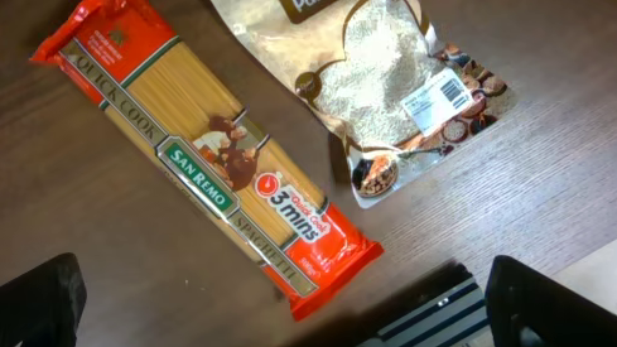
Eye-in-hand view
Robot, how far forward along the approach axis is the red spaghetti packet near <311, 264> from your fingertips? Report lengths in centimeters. 19.3 centimeters.
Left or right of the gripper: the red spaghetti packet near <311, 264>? Right.
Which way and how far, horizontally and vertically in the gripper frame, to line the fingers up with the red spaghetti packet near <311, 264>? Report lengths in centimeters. 1.9 centimeters to the right; 17.8 centimeters down.
